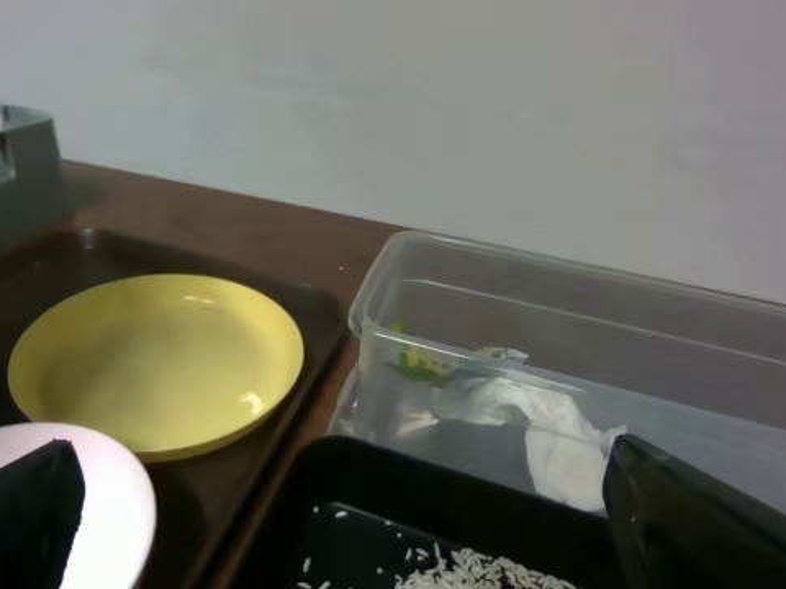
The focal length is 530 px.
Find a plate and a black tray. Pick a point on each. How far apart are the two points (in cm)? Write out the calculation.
Plate: pixel (161, 359), depth: about 36.7 cm
Black tray: pixel (411, 506), depth: about 27.1 cm
Difference across the image: about 17.1 cm
Depth difference = 36.7 - 27.1 = 9.6 cm
Distance = sqrt(difference across the image^2 + depth difference^2) = sqrt(17.1^2 + 9.6^2) = 19.6 cm
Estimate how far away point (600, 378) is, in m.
0.363
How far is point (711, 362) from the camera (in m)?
0.337
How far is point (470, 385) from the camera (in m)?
0.269
